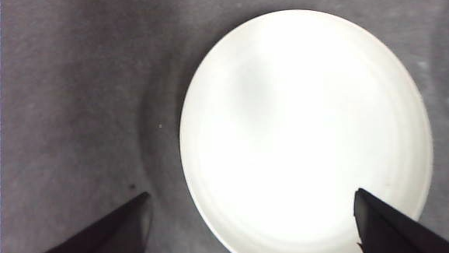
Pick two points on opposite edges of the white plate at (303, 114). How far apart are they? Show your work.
True size: about 20.4 cm
Edge pixels: (215, 234), (392, 54)
Size in the image = sqrt((392 - 215)^2 + (234 - 54)^2) = 252 px
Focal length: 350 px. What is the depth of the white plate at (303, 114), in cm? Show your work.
Distance = focal length * true size / size in the image = 350 * 20.4 / 252 = 28.3 cm
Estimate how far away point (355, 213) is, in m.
0.121
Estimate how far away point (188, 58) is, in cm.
28.2
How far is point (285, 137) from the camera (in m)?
0.288
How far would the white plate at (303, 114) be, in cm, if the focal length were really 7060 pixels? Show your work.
Distance = focal length * true size / size in the image = 7060 * 20.4 / 252 = 571.5 cm
